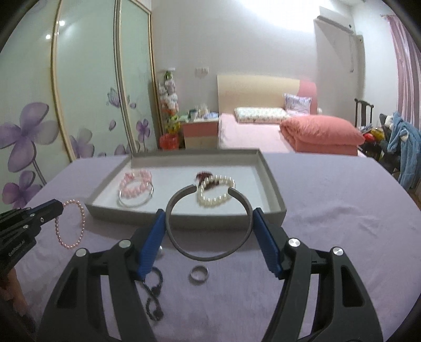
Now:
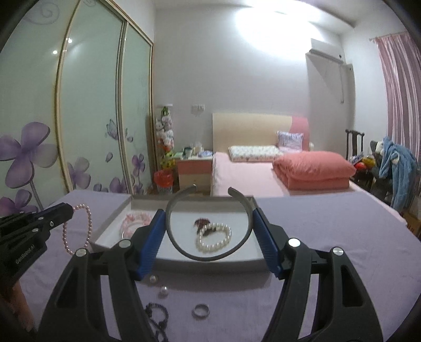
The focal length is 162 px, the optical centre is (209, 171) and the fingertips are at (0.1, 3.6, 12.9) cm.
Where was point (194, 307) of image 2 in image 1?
[191, 270]
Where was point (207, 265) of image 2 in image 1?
[207, 223]
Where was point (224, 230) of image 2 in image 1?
[228, 183]
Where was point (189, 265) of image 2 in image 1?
[187, 222]
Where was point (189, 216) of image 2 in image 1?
[191, 170]
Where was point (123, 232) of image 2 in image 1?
[121, 190]
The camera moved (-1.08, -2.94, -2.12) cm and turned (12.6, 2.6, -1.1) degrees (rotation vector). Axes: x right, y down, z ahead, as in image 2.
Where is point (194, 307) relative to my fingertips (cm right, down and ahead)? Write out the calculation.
Match in image 1: (191, 270)
Lens distortion: too large to triangulate
Depth by eye: about 15.4 cm
Right of the camera: about -2.0 cm
Down from the camera: about 17.7 cm
From the fingertips = (right, down, depth) - fingertips = (-2.0, 17.7, 15.4) - (0.1, 3.6, 12.9) = (-2.1, 14.1, 2.5) cm
Between the fingers? no
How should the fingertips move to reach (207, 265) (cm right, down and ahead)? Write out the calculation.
Match in image 1: (207, 223)
Lens distortion: too large to triangulate
Depth by eye: about 20.1 cm
Right of the camera: about -0.3 cm
Down from the camera: about 13.2 cm
From the fingertips = (right, down, depth) - fingertips = (-0.3, 13.2, 20.1) - (0.1, 3.6, 12.9) = (-0.4, 9.6, 7.2) cm
Between the fingers? no
